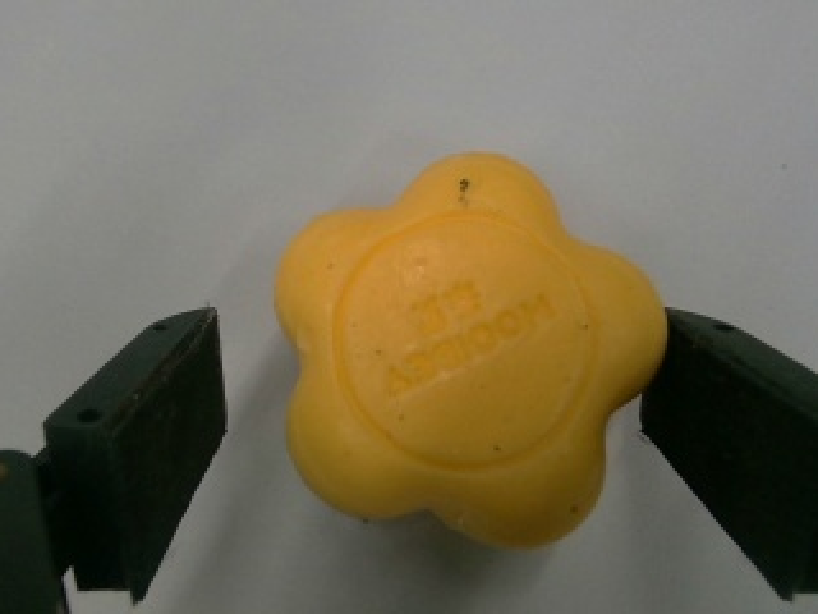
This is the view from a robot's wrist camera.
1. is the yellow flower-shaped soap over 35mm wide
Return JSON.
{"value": true}
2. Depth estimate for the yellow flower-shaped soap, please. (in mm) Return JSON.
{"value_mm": 84}
